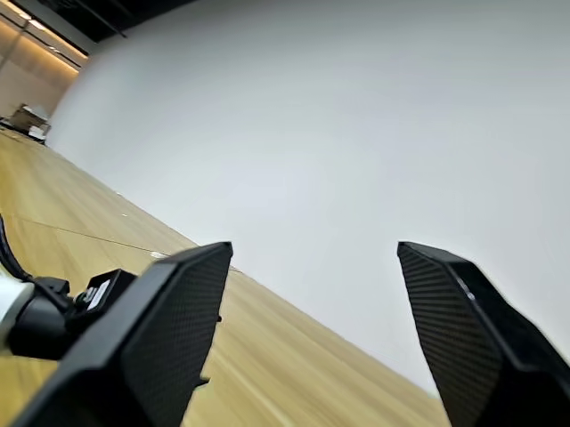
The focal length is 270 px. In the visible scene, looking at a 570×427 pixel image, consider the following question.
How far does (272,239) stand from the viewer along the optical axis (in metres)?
0.938

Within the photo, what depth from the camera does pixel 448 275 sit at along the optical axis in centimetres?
6.8

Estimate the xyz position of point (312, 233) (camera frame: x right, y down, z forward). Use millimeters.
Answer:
(69, 17, 873)

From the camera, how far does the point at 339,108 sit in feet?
3.172

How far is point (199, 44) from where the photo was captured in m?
1.574

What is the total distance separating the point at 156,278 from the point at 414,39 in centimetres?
115.6

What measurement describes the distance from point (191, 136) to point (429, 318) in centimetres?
146.0

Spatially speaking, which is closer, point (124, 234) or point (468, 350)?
point (468, 350)

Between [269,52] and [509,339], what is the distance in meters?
1.467

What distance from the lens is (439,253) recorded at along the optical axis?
0.079 m

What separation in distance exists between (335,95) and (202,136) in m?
0.665

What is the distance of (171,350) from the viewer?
64 millimetres

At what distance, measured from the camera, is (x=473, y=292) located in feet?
0.204

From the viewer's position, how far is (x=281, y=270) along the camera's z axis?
0.885 meters

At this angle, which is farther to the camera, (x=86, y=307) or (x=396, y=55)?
(x=396, y=55)

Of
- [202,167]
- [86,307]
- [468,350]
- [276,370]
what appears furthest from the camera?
[202,167]

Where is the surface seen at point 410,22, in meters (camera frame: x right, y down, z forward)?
(0.414, -0.717, 0.938)

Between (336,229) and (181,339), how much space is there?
78.9 centimetres

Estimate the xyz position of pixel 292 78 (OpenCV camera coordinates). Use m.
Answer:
(0.006, -0.622, 1.125)

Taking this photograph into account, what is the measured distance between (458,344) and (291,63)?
1.312 metres

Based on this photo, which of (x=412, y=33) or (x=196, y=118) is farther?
(x=196, y=118)

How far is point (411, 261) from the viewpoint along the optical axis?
0.090 meters

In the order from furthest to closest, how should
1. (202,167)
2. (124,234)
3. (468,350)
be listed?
(202,167)
(124,234)
(468,350)
